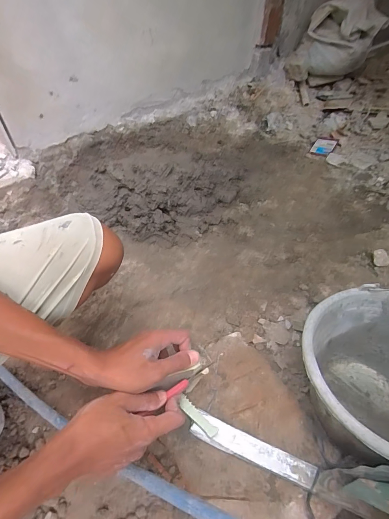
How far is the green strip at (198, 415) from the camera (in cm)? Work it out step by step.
Edges: (179, 398), (215, 435)
True span ≈ 7.4 cm
Span in the image = √((215 − 179)² + (435 − 398)²) = 52 px
Focal length ≈ 310 px
Depth = focal length × true span / span in the image = 310 × 7.4 / 52 = 44.1 cm
